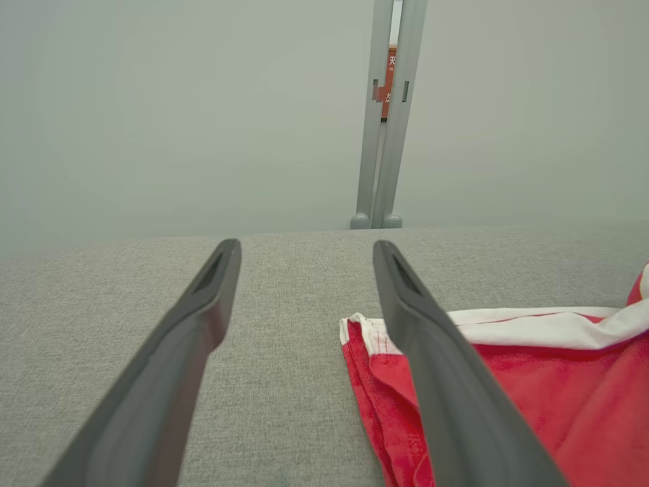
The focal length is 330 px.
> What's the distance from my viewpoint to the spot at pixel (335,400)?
19.8 centimeters
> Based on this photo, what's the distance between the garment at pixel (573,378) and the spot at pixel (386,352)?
11.1 centimeters
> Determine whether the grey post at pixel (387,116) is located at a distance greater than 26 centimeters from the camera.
yes
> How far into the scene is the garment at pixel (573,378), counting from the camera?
20.5 centimeters
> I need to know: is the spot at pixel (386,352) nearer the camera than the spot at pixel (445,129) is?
yes
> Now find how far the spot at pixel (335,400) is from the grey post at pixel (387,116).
53.4 centimeters
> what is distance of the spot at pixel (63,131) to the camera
53.8 centimeters
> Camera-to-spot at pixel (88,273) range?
29.6 centimeters
